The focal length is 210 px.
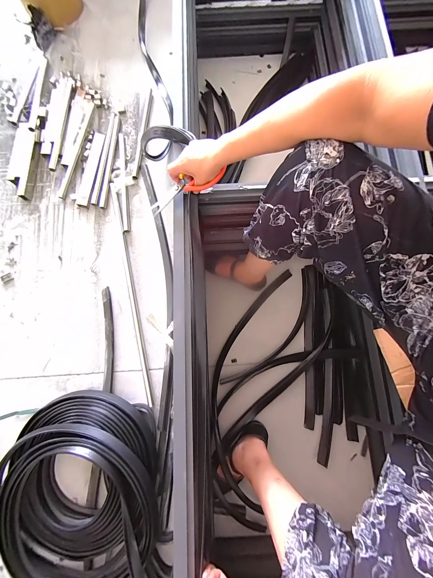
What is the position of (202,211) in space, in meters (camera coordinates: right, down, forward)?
(-0.037, -0.211, 0.584)

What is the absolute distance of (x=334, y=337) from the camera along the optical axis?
28.44 inches

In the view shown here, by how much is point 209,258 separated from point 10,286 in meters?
0.733

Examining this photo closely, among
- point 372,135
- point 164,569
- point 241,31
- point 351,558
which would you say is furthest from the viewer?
point 241,31

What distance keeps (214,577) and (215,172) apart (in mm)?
737

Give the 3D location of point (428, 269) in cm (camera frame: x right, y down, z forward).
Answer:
(30.2, -2.8, 30.6)

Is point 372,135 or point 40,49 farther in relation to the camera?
point 40,49

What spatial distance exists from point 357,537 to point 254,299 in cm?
56.4

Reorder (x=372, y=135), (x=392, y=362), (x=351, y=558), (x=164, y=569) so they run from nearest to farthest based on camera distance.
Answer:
1. (x=372, y=135)
2. (x=351, y=558)
3. (x=392, y=362)
4. (x=164, y=569)

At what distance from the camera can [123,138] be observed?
892mm

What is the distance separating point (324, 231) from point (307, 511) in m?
0.502

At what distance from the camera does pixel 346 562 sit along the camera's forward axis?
1.066 feet

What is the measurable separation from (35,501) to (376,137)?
113.6 centimetres

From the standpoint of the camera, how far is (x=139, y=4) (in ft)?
3.500

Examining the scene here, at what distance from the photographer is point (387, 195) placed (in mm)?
276

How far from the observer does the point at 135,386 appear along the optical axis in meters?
0.709

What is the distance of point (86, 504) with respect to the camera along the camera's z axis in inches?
24.93

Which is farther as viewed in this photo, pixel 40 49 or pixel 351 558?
pixel 40 49

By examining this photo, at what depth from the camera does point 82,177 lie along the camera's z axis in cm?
87.7

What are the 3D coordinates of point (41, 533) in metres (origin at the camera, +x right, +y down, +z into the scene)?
(-0.506, 0.708, 0.620)

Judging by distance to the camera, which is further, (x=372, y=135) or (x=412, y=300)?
(x=412, y=300)

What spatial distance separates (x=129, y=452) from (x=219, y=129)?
1.196 metres

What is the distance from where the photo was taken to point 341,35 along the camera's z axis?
779 millimetres
